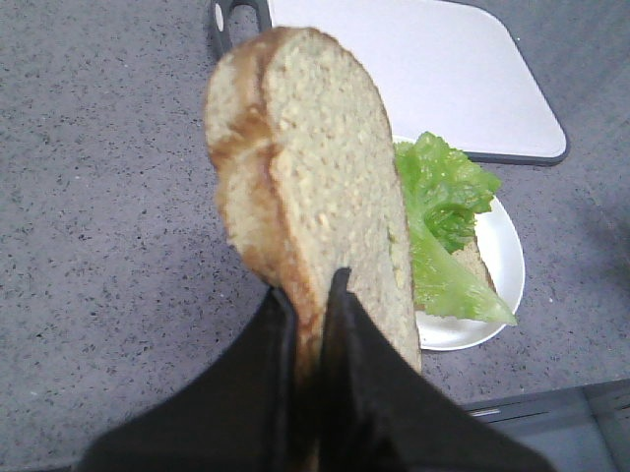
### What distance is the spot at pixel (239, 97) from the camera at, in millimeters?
113 mm

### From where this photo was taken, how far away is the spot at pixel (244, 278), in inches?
12.6 in

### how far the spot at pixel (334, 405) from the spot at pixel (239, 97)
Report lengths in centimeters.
7.0 cm

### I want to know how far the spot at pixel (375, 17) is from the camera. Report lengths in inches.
20.6 in

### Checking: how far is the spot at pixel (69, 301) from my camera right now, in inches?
11.1 in

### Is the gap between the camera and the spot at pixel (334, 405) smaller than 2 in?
no

